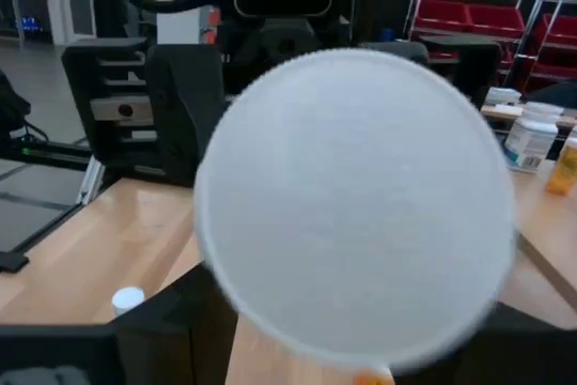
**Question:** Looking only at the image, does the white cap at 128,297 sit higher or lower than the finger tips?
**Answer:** Lower

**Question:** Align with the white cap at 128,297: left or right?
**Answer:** Left

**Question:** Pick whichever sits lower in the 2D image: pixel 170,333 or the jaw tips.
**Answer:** Pixel 170,333

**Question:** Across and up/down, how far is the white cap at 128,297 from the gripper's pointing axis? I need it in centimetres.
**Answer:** 13.0 centimetres left, 13.3 centimetres down

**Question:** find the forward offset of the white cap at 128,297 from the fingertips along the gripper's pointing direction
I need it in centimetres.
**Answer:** 15.2 centimetres

